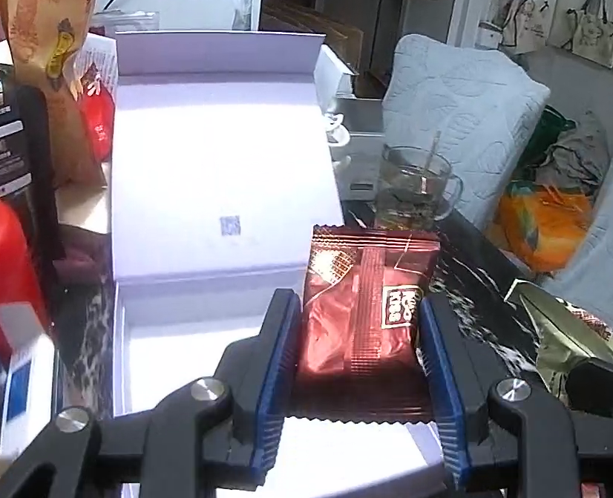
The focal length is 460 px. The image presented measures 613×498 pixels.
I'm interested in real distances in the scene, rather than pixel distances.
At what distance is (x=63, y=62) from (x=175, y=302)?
23.2cm

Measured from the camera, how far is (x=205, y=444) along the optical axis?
7.6 centimetres

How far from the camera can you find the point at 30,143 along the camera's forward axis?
346mm

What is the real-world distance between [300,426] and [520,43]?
6.919 ft

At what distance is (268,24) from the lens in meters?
1.299

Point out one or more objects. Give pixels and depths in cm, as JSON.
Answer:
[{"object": "open white box", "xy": [178, 351], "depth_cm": 39.2}, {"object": "red foil sachet", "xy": [368, 306], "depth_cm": 12.8}, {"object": "green packet", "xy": [561, 340], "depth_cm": 13.1}]

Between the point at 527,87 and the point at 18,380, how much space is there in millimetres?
797

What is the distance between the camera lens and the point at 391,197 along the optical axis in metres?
0.529

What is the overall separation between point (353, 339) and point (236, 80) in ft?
1.343

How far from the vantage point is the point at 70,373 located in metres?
0.356

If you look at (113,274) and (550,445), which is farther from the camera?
(113,274)

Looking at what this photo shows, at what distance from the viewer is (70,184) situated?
44.4cm

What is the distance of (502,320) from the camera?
1.517ft

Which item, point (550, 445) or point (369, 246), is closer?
point (550, 445)

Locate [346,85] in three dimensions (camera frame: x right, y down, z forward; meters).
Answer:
(0.050, -0.210, 0.561)

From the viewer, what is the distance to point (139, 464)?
71mm

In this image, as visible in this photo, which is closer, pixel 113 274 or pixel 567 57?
pixel 113 274

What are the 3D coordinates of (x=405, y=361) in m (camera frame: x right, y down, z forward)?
(0.026, 0.030, 0.117)
